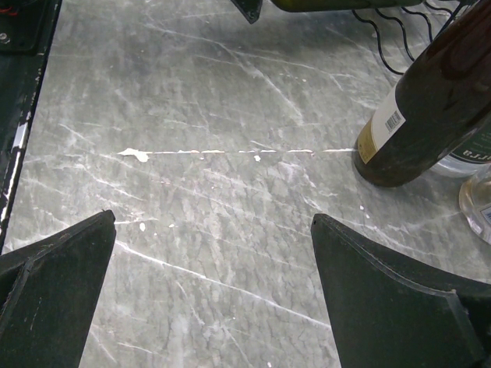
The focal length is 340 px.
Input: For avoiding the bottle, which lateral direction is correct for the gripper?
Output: Left
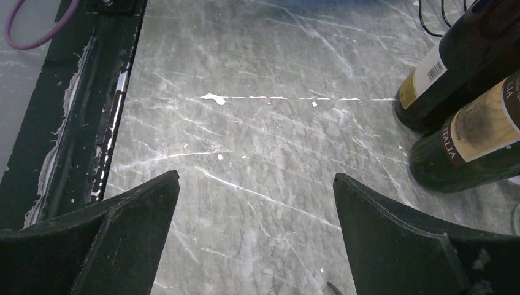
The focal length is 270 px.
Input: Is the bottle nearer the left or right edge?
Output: Right
